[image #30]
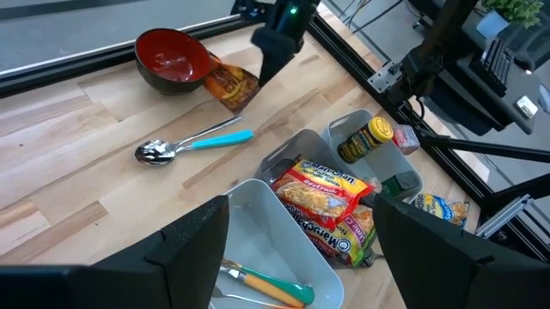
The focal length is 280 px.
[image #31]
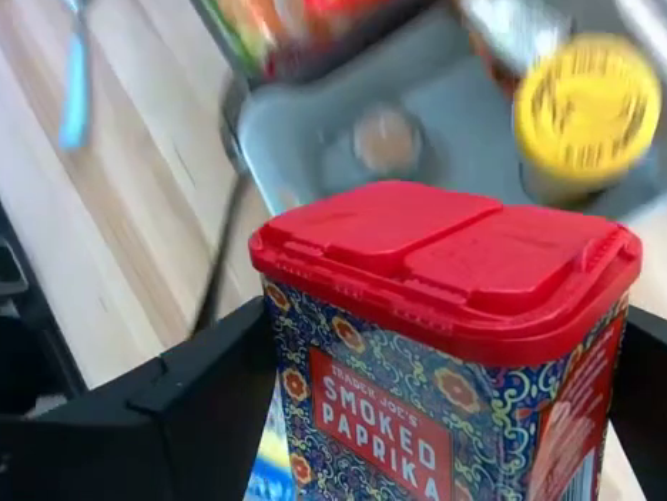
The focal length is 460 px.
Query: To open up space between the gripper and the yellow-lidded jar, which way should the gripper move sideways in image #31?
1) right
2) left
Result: 2) left
